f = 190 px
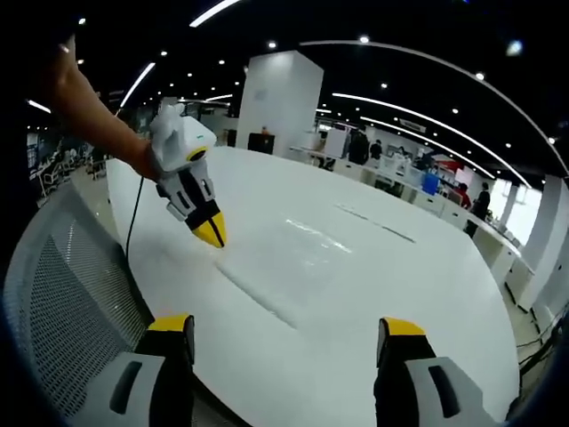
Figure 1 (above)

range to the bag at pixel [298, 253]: 0.35 m
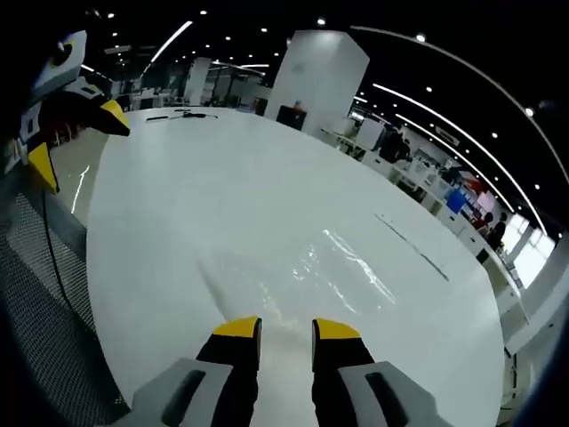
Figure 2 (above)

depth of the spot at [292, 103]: 2.33 m
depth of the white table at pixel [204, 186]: 0.32 m
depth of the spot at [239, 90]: 3.93 m
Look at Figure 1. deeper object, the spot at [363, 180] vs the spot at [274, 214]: The spot at [363, 180]
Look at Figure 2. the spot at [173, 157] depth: 0.38 m
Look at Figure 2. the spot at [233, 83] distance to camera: 3.87 m
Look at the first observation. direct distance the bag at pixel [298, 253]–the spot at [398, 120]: 5.50 m
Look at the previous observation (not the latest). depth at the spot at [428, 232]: 0.60 m
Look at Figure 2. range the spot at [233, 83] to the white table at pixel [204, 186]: 5.43 m
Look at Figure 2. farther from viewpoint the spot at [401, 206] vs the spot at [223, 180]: The spot at [401, 206]
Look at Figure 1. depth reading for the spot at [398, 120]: 3.80 m
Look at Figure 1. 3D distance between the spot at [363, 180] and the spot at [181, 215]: 2.53 m
